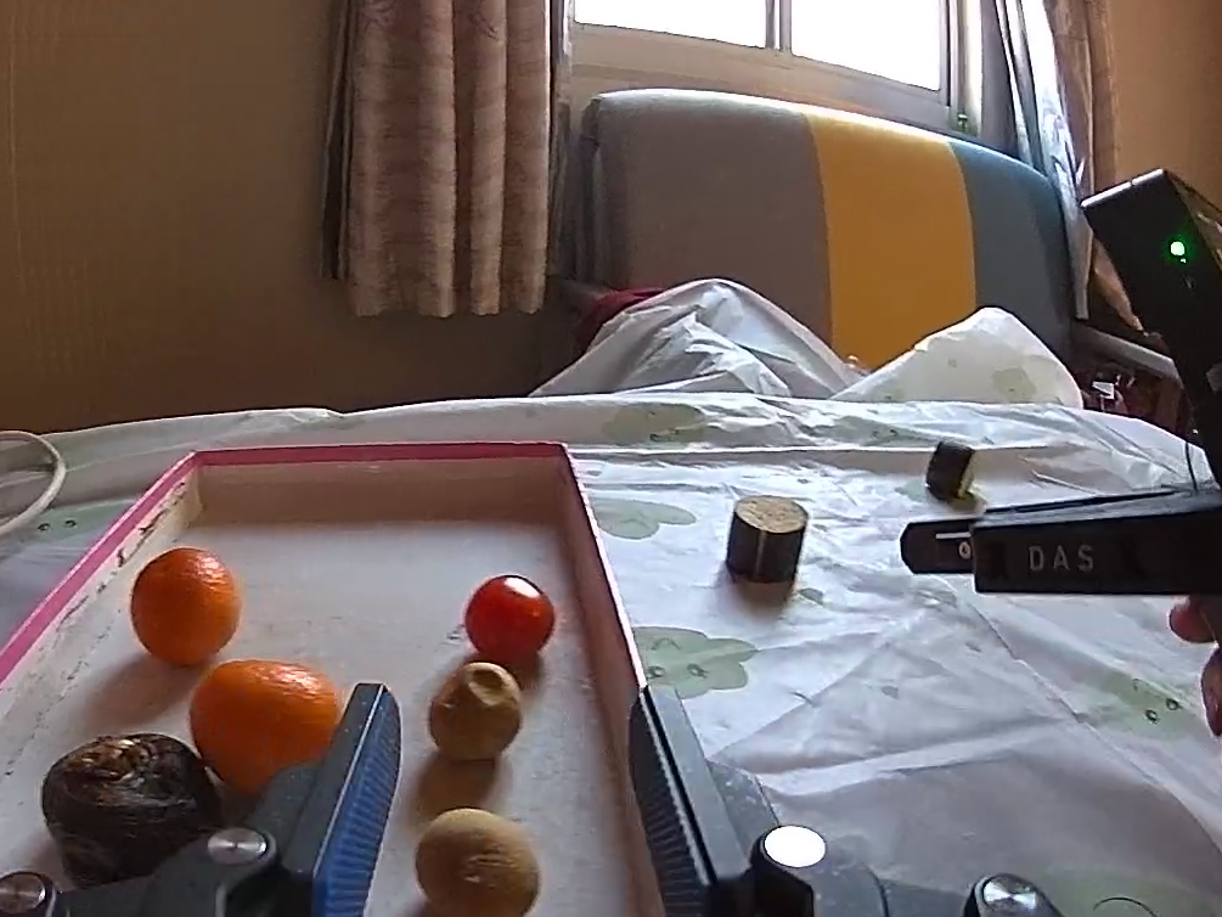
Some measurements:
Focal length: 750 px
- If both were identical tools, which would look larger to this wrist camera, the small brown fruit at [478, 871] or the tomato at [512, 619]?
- The small brown fruit
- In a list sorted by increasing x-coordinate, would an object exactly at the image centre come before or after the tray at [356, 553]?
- After
